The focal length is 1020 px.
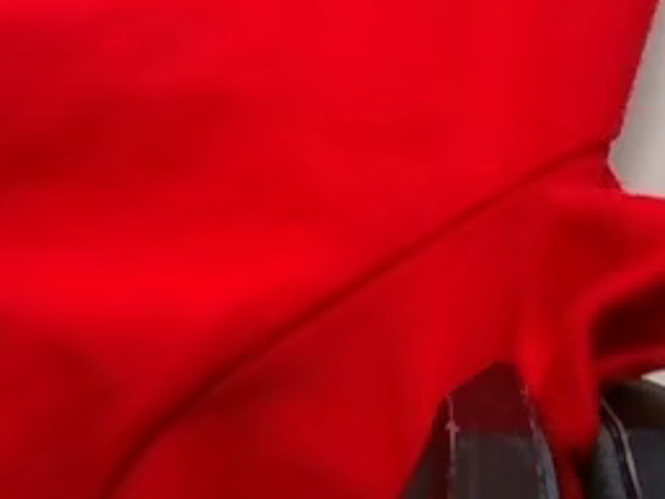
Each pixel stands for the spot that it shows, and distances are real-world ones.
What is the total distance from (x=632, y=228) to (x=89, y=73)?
0.086 meters

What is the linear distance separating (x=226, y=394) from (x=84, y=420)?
0.017 meters

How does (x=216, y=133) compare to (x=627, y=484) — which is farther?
(x=216, y=133)

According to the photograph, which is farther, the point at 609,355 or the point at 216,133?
the point at 216,133

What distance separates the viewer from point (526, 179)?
11.9cm

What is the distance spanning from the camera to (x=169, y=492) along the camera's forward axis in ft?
0.383

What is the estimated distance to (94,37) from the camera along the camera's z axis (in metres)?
0.146

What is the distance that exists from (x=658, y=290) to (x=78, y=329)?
0.072 meters

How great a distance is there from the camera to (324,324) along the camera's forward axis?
0.118 meters

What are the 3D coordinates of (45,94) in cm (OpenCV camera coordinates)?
(-3.8, -2.1, 14.3)

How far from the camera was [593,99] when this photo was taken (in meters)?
0.127

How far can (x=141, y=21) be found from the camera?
0.147m

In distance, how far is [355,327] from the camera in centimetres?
11.6

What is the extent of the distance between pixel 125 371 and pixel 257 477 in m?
0.021

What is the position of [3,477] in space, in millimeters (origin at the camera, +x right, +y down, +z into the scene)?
(-39, 27, 123)

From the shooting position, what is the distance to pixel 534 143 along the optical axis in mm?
122

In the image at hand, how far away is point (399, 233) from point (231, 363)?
0.025 meters

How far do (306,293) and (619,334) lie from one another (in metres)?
0.048

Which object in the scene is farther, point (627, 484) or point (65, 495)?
point (65, 495)

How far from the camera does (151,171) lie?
137mm

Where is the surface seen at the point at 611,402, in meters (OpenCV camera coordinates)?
(0.021, 0.012, 0.076)
